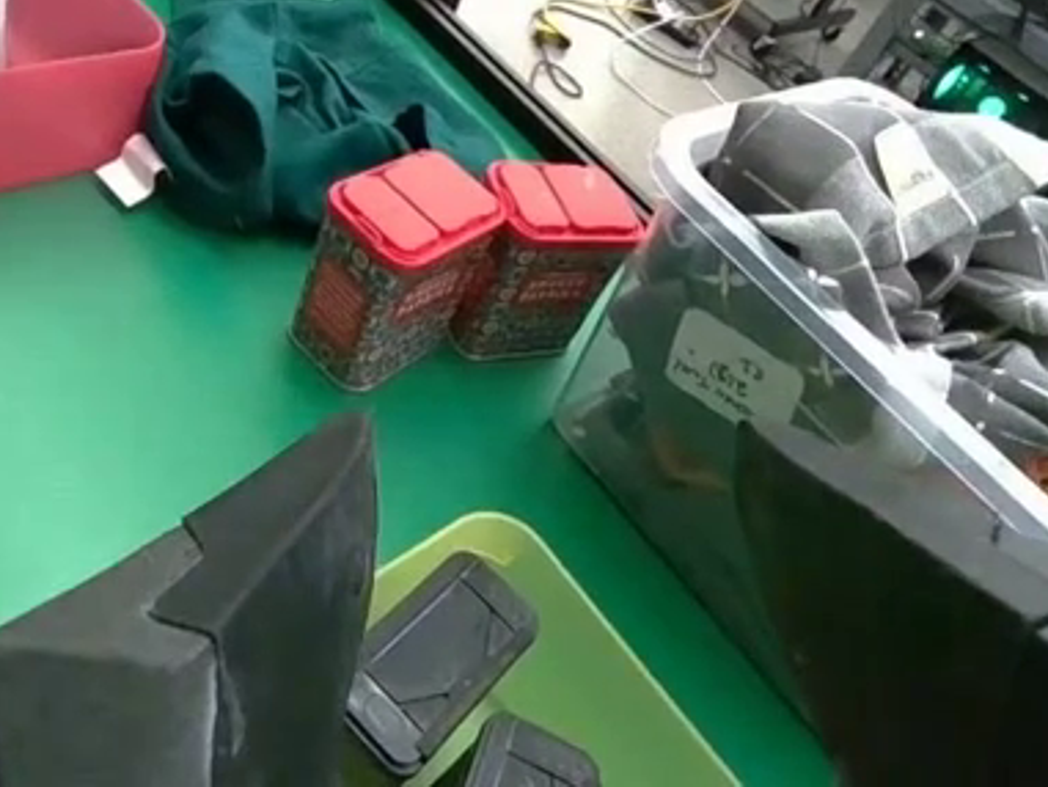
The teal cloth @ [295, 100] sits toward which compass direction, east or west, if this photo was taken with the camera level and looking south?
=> East
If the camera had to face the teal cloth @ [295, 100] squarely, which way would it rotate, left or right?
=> Left
